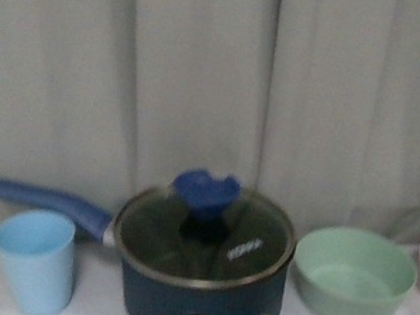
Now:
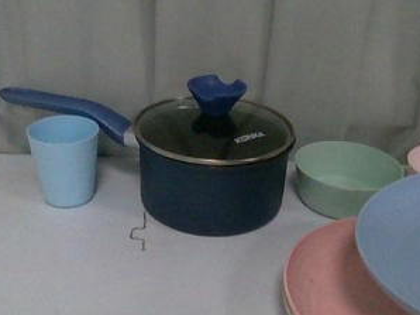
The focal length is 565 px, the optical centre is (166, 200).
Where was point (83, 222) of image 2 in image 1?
out of view
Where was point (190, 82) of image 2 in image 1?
[177, 181]
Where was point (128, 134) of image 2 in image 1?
[108, 234]
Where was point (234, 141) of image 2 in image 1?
[228, 256]
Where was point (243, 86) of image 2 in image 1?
[236, 185]
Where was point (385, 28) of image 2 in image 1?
[394, 110]
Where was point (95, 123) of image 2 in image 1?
[70, 222]
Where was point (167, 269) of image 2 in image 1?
out of view
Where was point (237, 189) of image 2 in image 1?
[232, 309]
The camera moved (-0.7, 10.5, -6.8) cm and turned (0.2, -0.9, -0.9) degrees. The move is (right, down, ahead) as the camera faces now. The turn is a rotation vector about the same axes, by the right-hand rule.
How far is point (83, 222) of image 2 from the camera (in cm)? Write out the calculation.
Same point in image 1: out of view, so can't triangulate
Depth by eye ≈ 59.8 cm
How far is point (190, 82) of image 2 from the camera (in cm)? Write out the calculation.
Same point in image 1: (177, 181)
Lens distortion: small
Without the rotation = (177, 181) rotated by (-0.2, 0.9, 0.9) degrees = (186, 183)
Parallax in y = 183 − 82 = 101 px
Pixels from centre = 183 − 200 = -17 px
Depth = (focal length × move down − pixels from centre × move ahead) ÷ parallax = (565 × 10.5 − (-17) × (-6.8)) ÷ 101 = (5932.5 − 115.6) ÷ 101 = 5816.9 ÷ 101 = 57.6 cm
